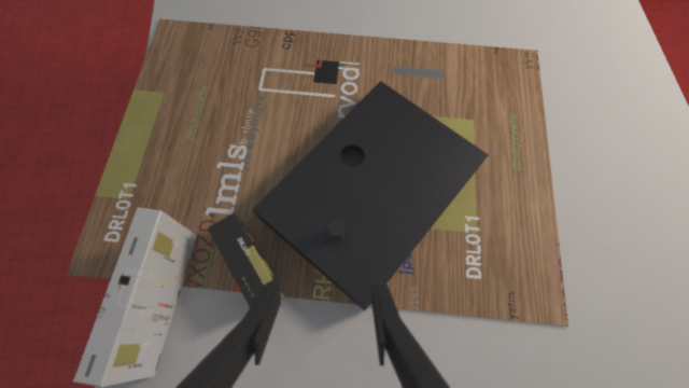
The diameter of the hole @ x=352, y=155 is 0.02 m.
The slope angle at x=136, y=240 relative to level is 0°.
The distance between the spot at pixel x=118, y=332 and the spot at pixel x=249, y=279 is 0.09 m.
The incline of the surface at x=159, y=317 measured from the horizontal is 90°.
